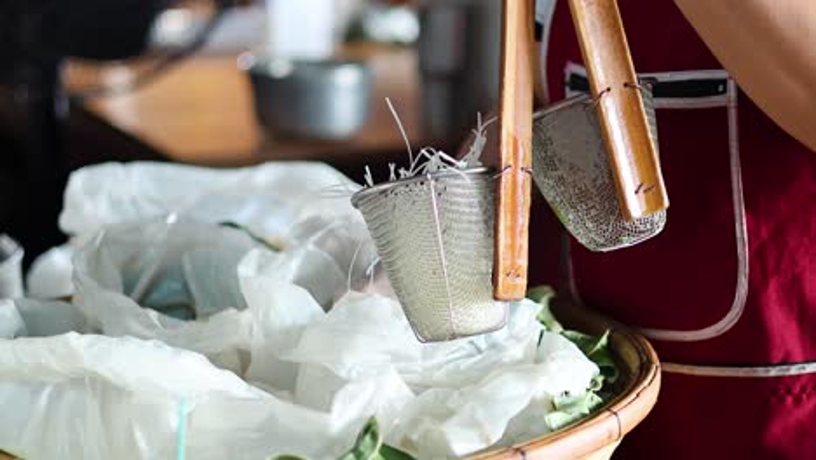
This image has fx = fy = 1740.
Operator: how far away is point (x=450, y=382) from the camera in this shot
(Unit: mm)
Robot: 1461mm.
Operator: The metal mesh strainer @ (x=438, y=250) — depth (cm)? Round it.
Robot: 139cm.
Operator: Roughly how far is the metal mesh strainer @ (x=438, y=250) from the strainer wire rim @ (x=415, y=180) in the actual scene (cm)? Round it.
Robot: 6cm.
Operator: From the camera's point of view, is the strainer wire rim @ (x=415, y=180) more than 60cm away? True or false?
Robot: True.
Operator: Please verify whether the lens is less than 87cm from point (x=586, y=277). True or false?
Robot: False.
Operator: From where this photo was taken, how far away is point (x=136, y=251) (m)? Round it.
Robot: 1.68m.
